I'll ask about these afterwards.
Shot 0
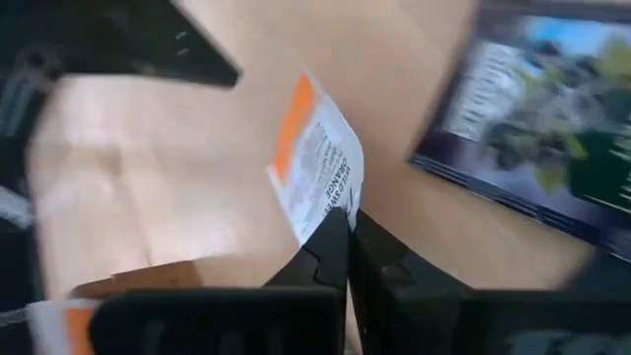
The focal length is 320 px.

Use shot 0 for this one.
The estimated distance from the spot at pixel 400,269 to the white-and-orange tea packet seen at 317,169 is 6.8 cm.
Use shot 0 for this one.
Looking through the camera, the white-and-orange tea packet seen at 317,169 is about 12.8 cm away.
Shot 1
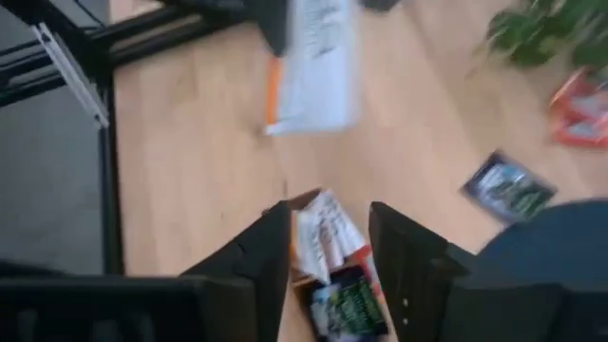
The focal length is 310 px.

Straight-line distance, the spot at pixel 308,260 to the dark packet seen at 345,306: 5.6 cm.
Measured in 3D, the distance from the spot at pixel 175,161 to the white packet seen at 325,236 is 25.4 cm.
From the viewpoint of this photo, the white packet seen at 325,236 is 31.2 cm away.
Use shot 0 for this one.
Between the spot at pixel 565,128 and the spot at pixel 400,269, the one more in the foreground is the spot at pixel 400,269.
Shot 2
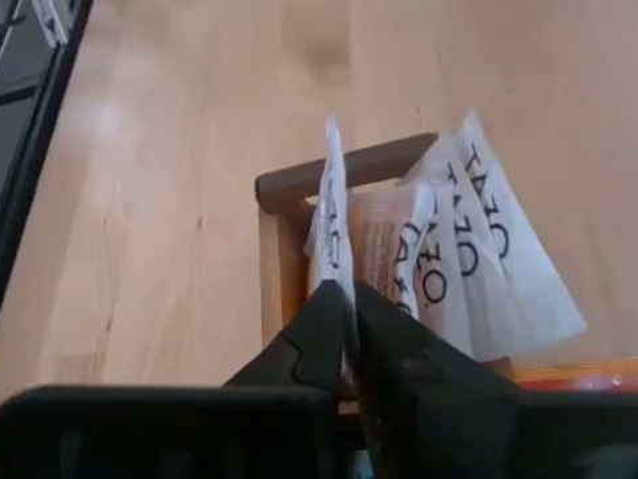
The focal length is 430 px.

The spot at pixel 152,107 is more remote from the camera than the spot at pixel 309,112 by 4.4 cm.
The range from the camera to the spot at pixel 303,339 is 7.4 cm.
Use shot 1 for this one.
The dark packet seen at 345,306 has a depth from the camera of 29.6 cm.
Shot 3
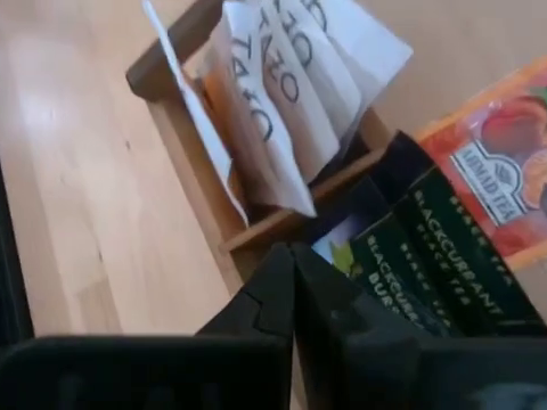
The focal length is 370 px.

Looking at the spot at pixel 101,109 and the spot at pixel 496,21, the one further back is the spot at pixel 101,109.
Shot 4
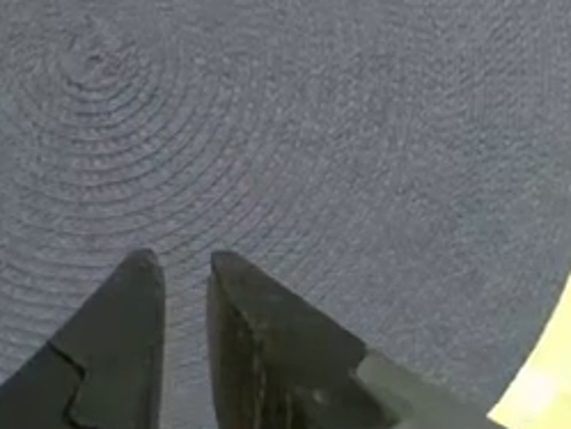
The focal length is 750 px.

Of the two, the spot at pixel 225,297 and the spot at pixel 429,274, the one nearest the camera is the spot at pixel 225,297.
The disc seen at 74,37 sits 25.6 cm from the camera.
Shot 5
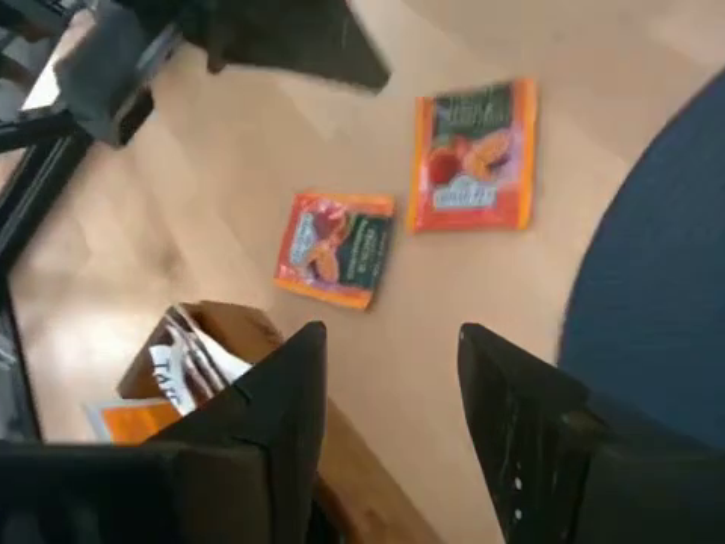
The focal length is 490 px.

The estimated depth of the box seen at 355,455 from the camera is 24.5 cm.
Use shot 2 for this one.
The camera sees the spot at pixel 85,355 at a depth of 23.0 cm.
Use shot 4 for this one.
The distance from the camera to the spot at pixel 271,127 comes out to 27.3 cm.
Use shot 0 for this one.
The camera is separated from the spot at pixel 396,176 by 13.1 cm.
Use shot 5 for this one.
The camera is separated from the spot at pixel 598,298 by 21.2 cm.
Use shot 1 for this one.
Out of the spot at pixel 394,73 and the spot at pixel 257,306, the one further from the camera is the spot at pixel 394,73.
